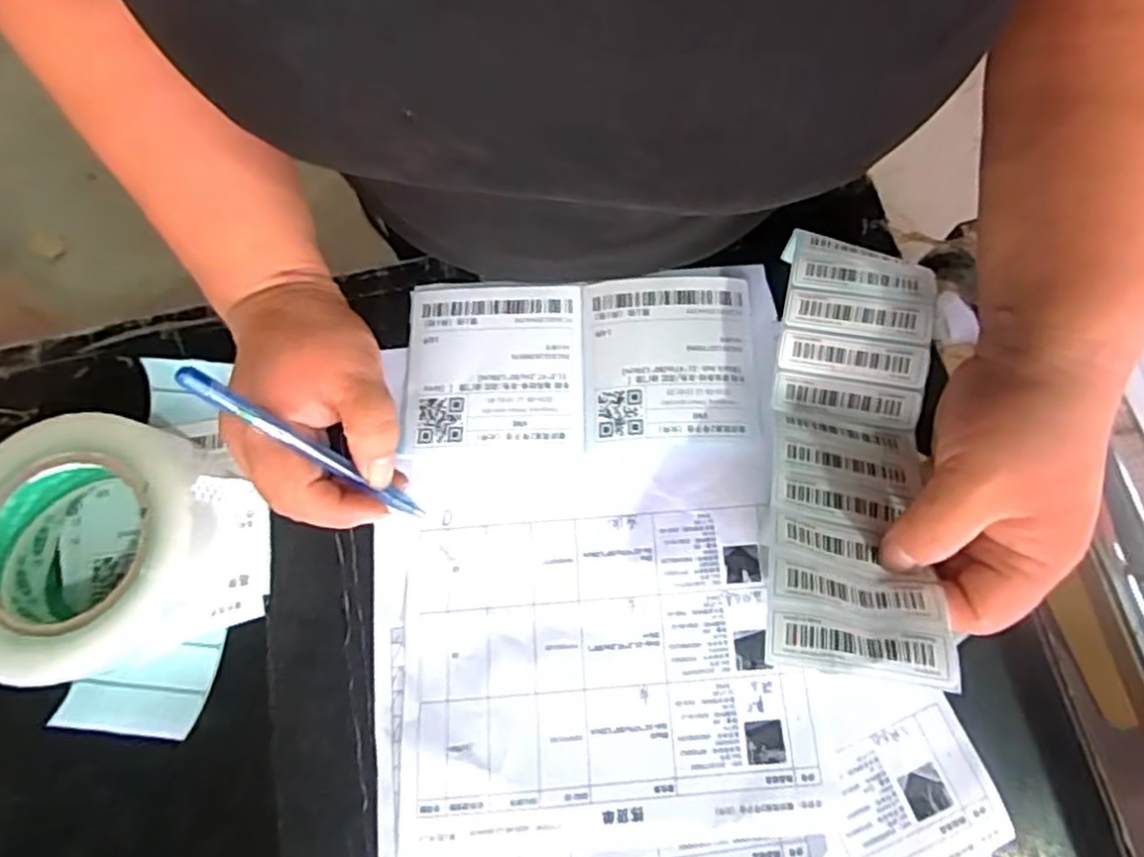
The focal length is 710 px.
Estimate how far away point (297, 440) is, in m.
0.311
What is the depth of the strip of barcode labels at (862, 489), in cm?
33.2
